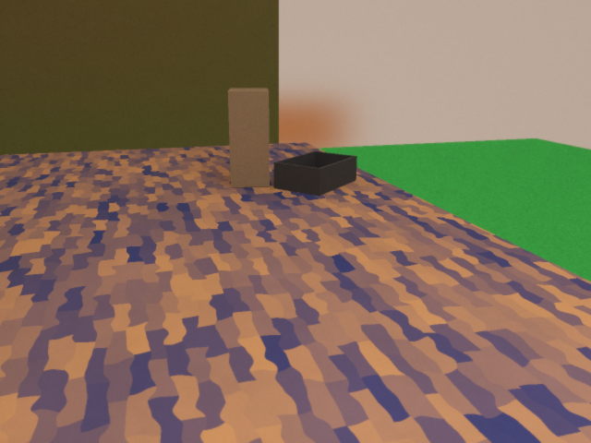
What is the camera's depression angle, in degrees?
About 18 deg.
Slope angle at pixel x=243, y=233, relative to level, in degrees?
About 0 deg.
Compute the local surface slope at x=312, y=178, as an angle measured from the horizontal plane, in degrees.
About 90 deg.
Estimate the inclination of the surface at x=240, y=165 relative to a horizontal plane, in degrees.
About 90 deg.
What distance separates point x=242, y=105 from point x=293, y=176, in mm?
About 99 millimeters.
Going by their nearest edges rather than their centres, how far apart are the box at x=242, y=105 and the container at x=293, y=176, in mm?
About 7 millimeters.
